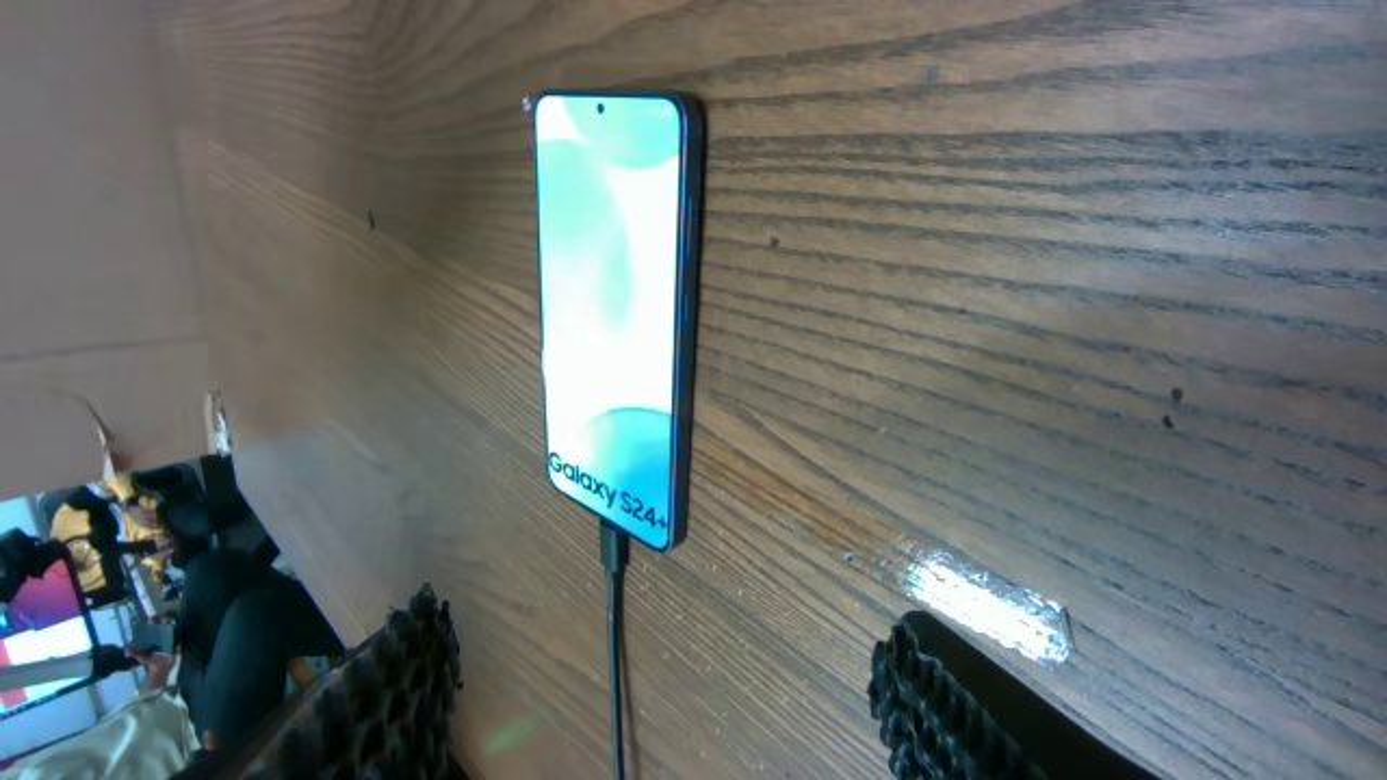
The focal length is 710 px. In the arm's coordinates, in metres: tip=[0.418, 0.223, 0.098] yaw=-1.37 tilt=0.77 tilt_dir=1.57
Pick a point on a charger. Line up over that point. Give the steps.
Charger: at (614, 651)
Going straight down, the gripper lands at: (993, 441)
Offset right in the picture ≈ -0.146 m
Offset up in the picture ≈ -0.137 m
Picture right, in the arm's axes = (cos(yaw), sin(yaw)) = (cos(-1.37), sin(-1.37)) = (0.199, -0.980)
Picture up, in the arm's axes = (-sin(yaw), cos(yaw)) = (0.980, 0.199)
Move = offset right * picture right + offset up * picture up = -0.146 * (0.199, -0.980) + (-0.137) * (0.980, 0.199) = (-0.163, 0.116) m
Goal = tip + move = (0.418, 0.223) + (-0.163, 0.116) = (0.255, 0.339) m
Distance to move = sqrt((-0.163)^2 + 0.116^2) = 0.200 m
Lined up already (within 0.02 m)? 0.200 >= 0.02, so no
